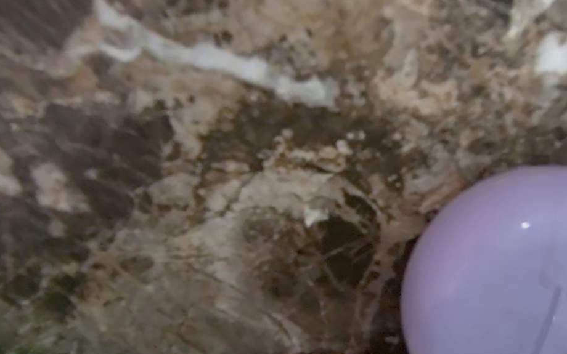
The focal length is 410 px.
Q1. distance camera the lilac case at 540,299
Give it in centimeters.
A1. about 6.0 centimeters

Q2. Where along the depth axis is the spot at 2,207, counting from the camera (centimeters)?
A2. about 8.9 centimeters

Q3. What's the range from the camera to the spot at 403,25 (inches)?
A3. about 2.8 inches

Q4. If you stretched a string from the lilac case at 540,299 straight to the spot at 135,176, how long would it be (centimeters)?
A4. about 7.5 centimeters

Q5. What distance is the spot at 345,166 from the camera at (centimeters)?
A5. about 7.9 centimeters

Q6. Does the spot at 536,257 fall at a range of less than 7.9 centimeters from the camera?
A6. yes

